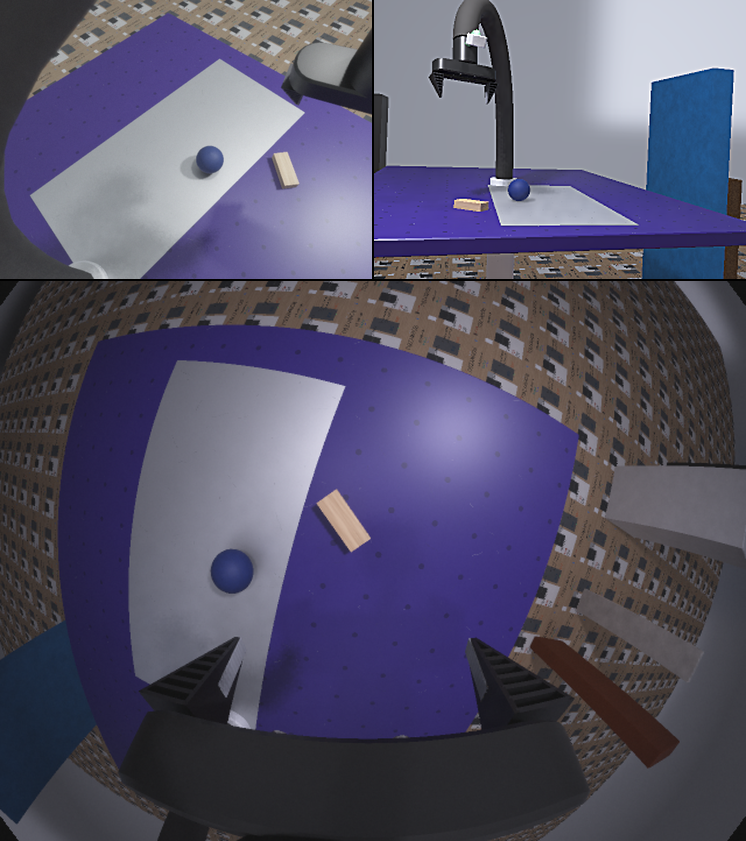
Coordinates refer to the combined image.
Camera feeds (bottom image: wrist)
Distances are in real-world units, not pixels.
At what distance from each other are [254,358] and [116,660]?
613 millimetres

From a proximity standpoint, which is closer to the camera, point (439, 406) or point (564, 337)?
point (439, 406)

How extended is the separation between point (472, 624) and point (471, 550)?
114 mm

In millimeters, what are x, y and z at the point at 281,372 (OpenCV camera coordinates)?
(-120, -247, 298)

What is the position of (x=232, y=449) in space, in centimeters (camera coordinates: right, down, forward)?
(-18.4, -14.6, 31.7)

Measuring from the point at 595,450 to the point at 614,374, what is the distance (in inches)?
25.57

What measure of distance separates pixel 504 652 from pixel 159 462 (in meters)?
0.61

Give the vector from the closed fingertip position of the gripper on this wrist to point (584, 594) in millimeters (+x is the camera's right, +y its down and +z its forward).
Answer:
(1232, 159, 1174)

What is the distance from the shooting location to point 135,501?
0.32m

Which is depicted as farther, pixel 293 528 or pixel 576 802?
pixel 293 528

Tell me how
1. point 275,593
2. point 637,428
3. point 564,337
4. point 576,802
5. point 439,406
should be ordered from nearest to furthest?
1. point 576,802
2. point 439,406
3. point 275,593
4. point 564,337
5. point 637,428

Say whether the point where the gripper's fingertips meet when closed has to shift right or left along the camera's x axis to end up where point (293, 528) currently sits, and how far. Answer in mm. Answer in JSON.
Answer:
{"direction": "left", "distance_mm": 92}

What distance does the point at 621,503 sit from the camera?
1.10m

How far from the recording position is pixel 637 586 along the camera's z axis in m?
1.36

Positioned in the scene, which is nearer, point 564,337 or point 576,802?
point 576,802

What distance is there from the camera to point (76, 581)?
33.8 cm

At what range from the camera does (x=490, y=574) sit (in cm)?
37.8

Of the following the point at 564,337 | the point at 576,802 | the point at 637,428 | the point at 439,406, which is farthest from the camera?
the point at 637,428

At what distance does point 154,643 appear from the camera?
37.4cm

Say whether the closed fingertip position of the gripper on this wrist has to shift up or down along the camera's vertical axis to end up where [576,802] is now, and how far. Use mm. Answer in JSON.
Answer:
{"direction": "down", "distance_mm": 22}

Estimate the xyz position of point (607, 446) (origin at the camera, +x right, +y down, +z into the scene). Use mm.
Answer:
(1361, -665, 1129)

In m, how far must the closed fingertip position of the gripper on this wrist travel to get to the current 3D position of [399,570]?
0.25

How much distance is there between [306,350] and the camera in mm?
293

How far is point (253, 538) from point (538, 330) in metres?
1.73

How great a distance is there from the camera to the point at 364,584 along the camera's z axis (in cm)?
37.0

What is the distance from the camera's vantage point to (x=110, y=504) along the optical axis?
0.32 meters

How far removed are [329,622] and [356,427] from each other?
26.1cm
